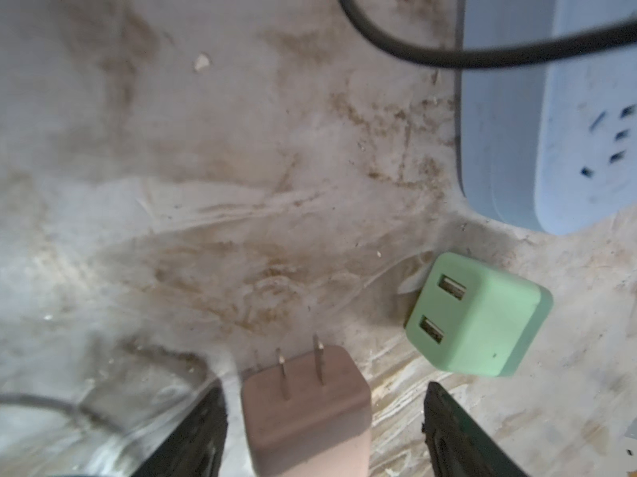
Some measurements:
Would a coin placed midway between the mint green two-port charger @ (477,318) and the pale pink cube-shaped wall charger @ (304,417) be on the left of the pale pink cube-shaped wall charger @ (304,417) in the photo? Return JSON.
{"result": "no"}
Which side of the mint green two-port charger @ (477,318) needs a block so the pale pink cube-shaped wall charger @ (304,417) can't slide sideways into it, right or left, from the camera's view? Return JSON.
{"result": "left"}
